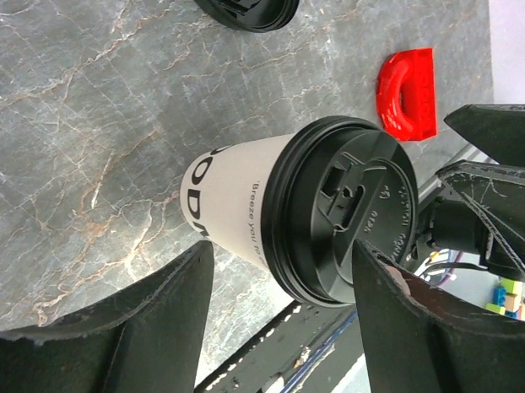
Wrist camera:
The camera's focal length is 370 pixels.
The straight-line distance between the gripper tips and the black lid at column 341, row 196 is 1.3 inches.
